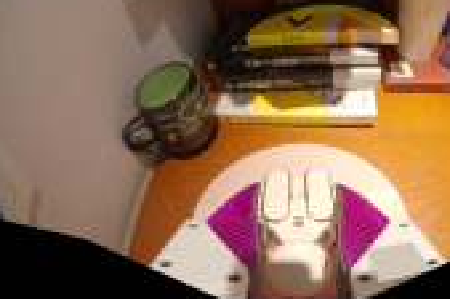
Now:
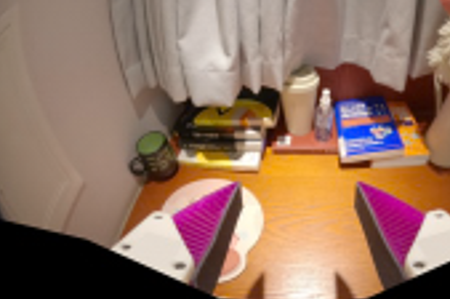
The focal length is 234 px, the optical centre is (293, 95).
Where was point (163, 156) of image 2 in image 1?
[190, 108]
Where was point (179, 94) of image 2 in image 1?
out of view
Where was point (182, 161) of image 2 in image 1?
[226, 115]
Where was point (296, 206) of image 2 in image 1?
[448, 181]
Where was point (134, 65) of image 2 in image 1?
out of view
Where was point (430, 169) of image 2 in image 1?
out of view
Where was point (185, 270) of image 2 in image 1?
on the gripper
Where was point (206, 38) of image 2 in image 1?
out of view
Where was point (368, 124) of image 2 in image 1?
out of view
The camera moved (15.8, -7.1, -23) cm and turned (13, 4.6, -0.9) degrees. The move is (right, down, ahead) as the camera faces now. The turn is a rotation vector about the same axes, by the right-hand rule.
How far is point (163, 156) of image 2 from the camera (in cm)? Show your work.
Match in image 1: (190, 108)
Lens distortion: too large to triangulate
Depth by eye ≈ 45.2 cm
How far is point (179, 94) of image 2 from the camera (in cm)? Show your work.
Match in image 1: out of view, so can't triangulate
Depth by eye ≈ 41.0 cm
